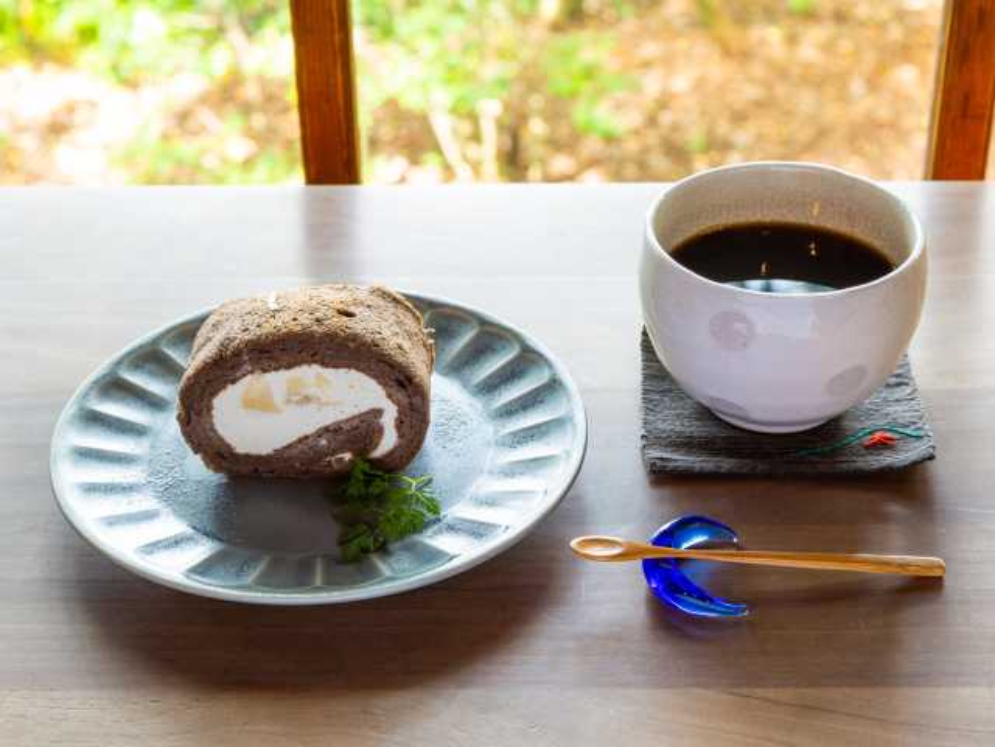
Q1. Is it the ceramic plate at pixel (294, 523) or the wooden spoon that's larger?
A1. ceramic plate

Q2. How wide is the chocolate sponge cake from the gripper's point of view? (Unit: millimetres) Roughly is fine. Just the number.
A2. 92

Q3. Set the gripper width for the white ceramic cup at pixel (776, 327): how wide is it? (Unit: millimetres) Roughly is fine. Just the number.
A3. 97

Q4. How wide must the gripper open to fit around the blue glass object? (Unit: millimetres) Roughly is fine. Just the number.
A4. 34

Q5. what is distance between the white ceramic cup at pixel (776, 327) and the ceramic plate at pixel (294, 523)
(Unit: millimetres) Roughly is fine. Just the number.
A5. 179

